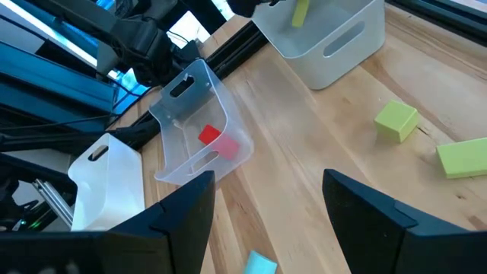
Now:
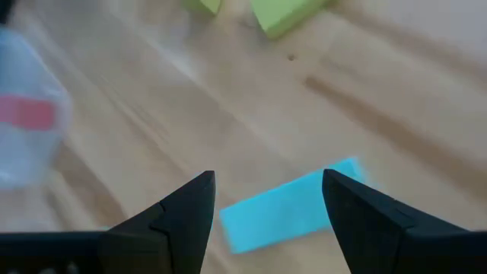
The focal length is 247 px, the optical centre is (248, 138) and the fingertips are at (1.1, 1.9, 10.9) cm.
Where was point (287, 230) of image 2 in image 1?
out of view
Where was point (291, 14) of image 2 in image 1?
[474, 172]
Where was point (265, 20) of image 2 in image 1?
[450, 168]
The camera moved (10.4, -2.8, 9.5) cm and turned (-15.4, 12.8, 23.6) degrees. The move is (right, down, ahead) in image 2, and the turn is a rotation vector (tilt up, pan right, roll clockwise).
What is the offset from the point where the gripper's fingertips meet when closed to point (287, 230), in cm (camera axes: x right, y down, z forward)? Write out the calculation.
Same point in image 1: out of view, so can't triangulate
Depth by eye ≈ 14.2 cm
Right of the camera = (x − centre x) × depth / focal length = (287 − 248) × 14.2 / 247 = 2.2 cm
Down from the camera = (y − centre y) × depth / focal length = (230 − 138) × 14.2 / 247 = 5.3 cm
From the fingertips = (right, down, depth) − fingertips = (2.2, 5.3, 14.2) − (1.1, 1.9, 10.9) = (1.1, 3.4, 3.3) cm
Would closing now pinch that exact spot? no
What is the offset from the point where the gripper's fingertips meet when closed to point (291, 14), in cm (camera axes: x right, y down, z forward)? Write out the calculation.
Same point in image 1: (474, 172)
Lens distortion: small
With the camera's turn undone = (474, 172) rotated by (15.4, -12.8, -23.6) degrees = (380, 34)
Disparity in x = 380 − 291 = 89 px
Pixels from centre = 380 − 248 = 132 px
Depth = (focal length × move right − pixels from centre × move ahead) / disparity = (247 × 10.4 − 132 × 9.5) / 89 = (2568.8 − 1254) / 89 = 1314.8 / 89 = 14.8 cm
Right of the camera = (x − centre x) × depth / focal length = (291 − 248) × 14.8 / 247 = 2.6 cm
Down from the camera = (y − centre y) × depth / focal length = (14 − 138) × 14.8 / 247 = -7.4 cm
From the fingertips = (right, down, depth) − fingertips = (2.6, -7.4, 14.8) − (1.1, 1.9, 10.9) = (1.5, -9.3, 3.9) cm
Would closing now pinch that exact spot? no
